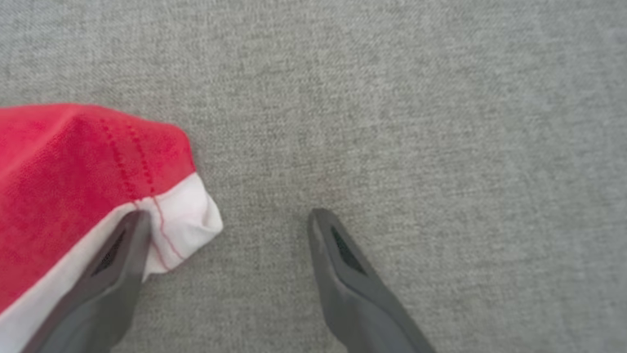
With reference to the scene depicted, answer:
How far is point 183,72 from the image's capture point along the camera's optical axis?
0.105 m

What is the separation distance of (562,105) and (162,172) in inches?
3.96

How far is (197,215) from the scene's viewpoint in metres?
0.093

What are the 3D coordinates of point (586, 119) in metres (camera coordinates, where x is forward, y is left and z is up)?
(0.111, -0.067, 0.014)

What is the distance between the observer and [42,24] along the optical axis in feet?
0.348

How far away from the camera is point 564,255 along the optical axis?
0.103 m

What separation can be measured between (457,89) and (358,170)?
0.033m

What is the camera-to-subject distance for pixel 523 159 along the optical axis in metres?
0.107

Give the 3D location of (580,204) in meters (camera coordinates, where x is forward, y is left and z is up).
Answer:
(0.106, -0.062, -0.007)

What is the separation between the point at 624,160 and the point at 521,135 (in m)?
0.025

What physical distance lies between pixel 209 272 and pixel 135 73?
5.8 centimetres

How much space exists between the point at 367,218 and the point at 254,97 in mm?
42

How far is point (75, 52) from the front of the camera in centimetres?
10.4

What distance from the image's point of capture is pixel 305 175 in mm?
101

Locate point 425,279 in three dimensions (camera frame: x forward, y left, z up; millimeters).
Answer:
(98, -25, -24)

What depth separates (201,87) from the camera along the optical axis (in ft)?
0.342

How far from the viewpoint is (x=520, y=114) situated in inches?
4.31
